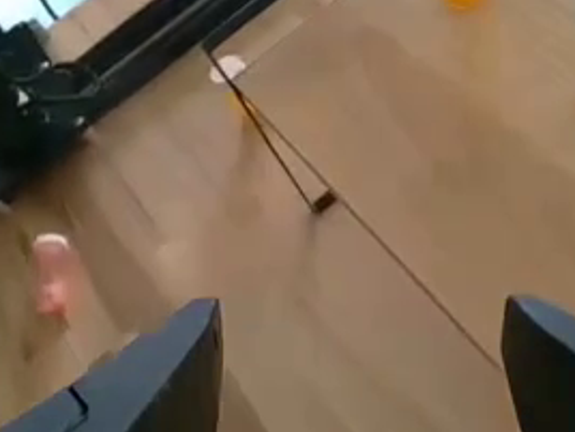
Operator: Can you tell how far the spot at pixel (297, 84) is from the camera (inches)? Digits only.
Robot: 15.0
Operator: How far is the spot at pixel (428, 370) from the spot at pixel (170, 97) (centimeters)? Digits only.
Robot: 35.3
